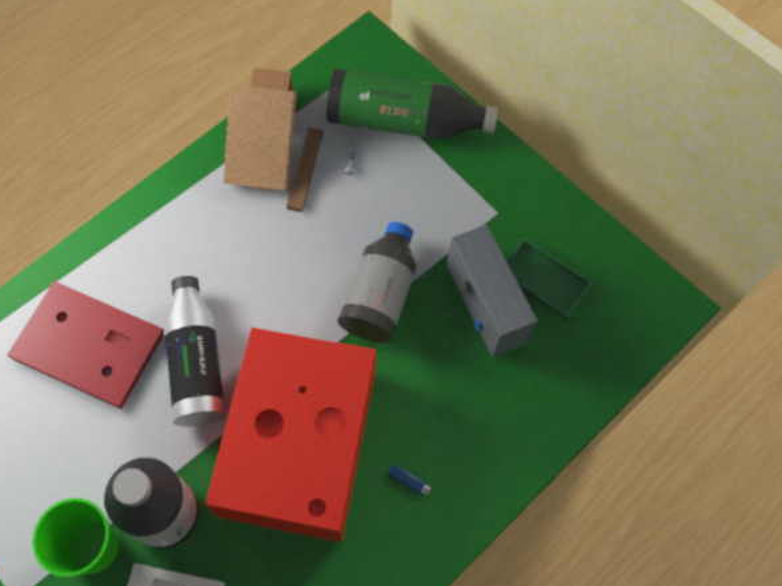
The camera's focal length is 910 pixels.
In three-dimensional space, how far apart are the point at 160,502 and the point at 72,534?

Roughly 5.9 inches

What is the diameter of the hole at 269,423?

Roughly 1.1 inches

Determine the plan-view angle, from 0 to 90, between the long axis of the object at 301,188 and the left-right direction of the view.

Roughly 79 degrees

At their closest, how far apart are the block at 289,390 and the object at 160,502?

Roughly 0.7 inches

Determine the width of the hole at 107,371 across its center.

Roughly 0.5 inches

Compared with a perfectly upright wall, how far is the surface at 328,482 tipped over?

Roughly 90 degrees

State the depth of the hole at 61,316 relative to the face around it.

Roughly 0.3 inches

